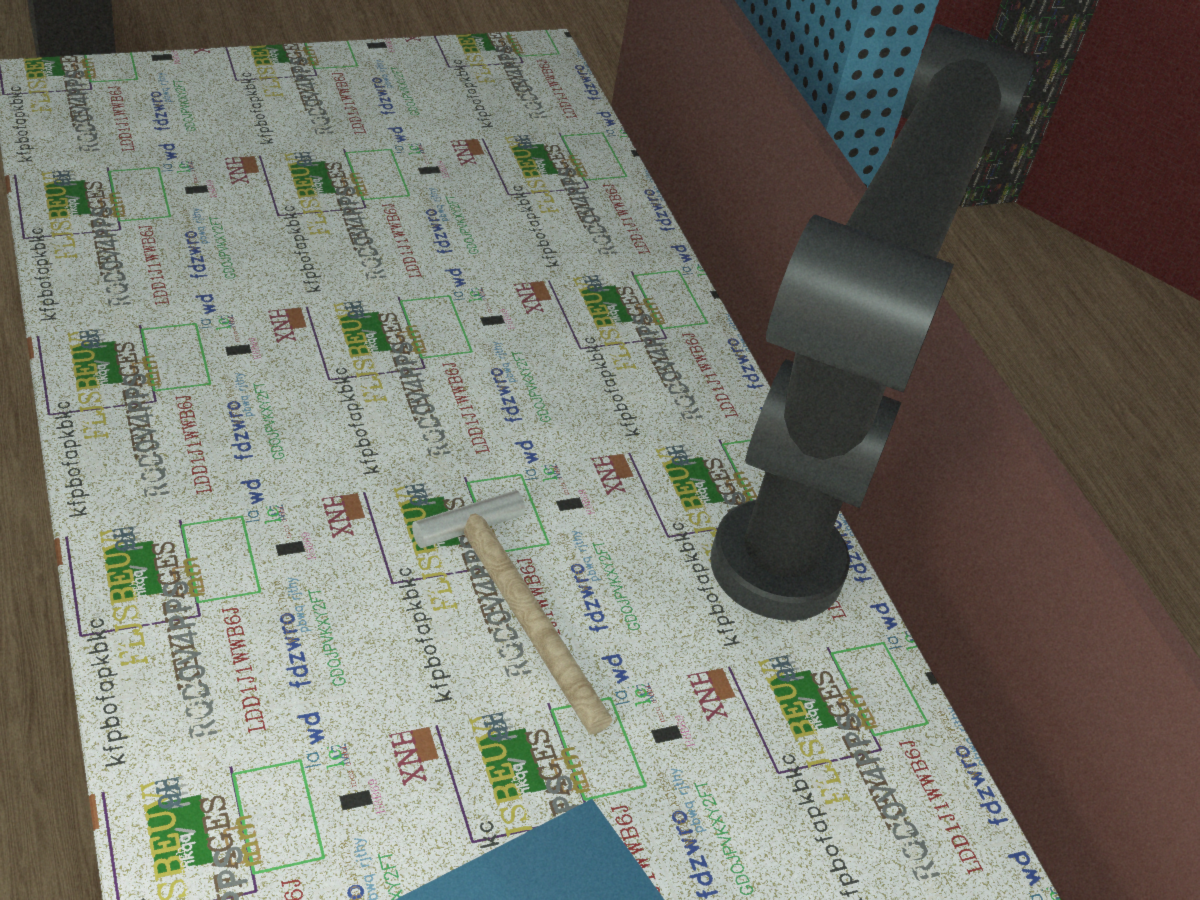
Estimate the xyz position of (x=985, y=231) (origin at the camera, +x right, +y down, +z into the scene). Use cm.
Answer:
(83.1, -47.1, 338.3)

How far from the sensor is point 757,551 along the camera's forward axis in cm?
151.1

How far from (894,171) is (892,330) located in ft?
0.817

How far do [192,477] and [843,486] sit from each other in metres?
0.634

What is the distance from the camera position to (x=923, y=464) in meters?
1.646

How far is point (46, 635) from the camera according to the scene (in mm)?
2326

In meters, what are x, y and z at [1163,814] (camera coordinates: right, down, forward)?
(0.485, 0.313, 1.350)

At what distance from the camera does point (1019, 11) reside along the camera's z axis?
10.278 ft

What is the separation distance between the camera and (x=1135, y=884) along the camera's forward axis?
1.401 metres

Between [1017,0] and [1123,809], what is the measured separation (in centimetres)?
214.8

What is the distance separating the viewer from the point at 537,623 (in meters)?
1.445

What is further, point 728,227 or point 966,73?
point 728,227

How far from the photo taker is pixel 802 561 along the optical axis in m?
1.499

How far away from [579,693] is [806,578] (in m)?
0.265

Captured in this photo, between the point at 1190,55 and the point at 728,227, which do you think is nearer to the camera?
the point at 728,227

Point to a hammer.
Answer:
(517, 594)

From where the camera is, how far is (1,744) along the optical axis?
2191 mm

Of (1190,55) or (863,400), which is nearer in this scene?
(863,400)
